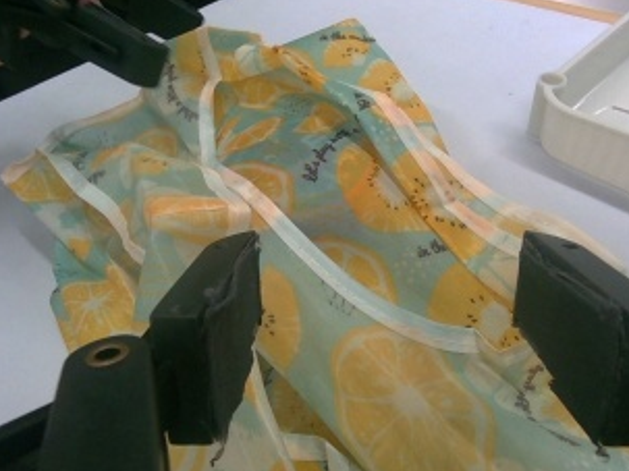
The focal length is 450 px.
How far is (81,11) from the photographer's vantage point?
0.23 meters

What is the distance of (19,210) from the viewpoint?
0.32 meters

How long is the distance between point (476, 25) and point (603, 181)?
0.684ft

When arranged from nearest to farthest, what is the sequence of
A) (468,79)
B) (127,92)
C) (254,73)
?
1. (254,73)
2. (468,79)
3. (127,92)

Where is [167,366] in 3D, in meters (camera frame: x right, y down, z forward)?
(-0.022, 0.019, 0.068)

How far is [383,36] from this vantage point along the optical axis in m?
0.40

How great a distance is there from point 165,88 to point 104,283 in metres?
0.11

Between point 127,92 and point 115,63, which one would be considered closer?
point 115,63

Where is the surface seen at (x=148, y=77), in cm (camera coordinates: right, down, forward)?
(-8.7, -8.4, 24.7)

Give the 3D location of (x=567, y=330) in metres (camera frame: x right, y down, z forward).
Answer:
(0.046, 0.017, 0.078)

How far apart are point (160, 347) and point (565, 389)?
2.76 inches

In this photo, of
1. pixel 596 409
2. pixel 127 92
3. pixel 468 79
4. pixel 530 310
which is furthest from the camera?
pixel 127 92

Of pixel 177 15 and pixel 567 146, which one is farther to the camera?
pixel 177 15

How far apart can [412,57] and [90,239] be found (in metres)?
0.28

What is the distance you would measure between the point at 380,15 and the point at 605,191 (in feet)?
0.91

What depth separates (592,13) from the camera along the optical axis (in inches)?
14.73

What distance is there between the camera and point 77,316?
214 millimetres

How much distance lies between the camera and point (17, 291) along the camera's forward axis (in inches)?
10.64

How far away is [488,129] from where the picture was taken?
291 millimetres

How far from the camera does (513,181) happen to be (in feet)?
0.84

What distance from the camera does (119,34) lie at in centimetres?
23.6

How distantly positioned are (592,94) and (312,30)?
0.25 meters

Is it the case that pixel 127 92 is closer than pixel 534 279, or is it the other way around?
pixel 534 279
